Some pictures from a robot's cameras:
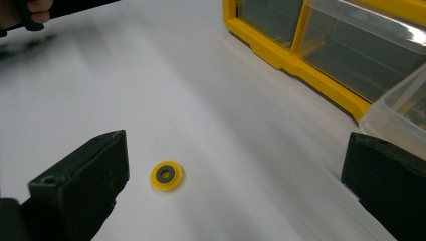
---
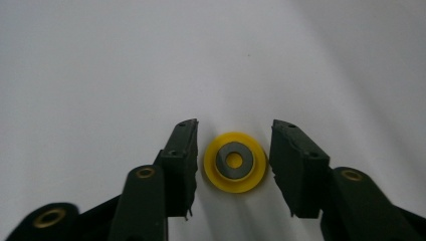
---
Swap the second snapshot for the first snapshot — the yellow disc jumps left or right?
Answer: Left
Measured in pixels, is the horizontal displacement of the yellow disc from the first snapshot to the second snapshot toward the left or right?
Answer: Right
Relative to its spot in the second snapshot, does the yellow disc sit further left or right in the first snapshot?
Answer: Left
